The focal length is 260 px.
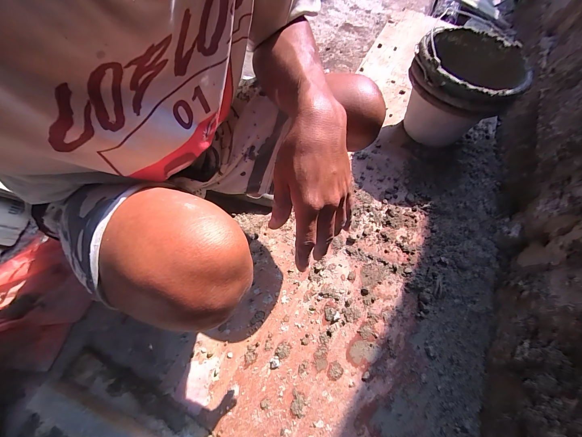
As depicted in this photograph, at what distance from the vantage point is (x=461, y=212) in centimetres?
62.5

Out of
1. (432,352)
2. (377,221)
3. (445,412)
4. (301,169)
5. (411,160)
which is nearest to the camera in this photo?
(301,169)

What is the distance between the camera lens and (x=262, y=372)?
0.464 metres

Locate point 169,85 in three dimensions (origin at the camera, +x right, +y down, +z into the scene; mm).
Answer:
(-112, -123, 237)

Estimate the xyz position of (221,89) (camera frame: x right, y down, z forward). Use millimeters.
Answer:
(-76, -141, 282)

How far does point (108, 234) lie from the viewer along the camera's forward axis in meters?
0.217

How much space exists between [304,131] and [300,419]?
1.495 ft

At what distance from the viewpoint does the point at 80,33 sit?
15.3 centimetres

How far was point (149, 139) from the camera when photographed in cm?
23.9

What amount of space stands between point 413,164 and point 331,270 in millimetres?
379

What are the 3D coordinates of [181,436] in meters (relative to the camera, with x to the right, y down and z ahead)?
(-0.177, 0.352, 0.415)

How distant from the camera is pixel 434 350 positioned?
1.548 ft

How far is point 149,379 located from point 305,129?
1.679 feet

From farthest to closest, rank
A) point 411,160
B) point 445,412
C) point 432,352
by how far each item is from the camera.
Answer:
point 411,160 → point 432,352 → point 445,412

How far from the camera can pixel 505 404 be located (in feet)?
1.280

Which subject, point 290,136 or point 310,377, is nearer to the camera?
point 290,136

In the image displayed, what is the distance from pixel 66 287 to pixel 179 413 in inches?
13.21

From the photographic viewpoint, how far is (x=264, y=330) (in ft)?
1.641

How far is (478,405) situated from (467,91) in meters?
0.592

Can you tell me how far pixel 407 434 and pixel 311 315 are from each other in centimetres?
23.3

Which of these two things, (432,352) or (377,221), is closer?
(432,352)

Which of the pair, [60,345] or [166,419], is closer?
[166,419]

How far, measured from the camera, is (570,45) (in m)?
0.695
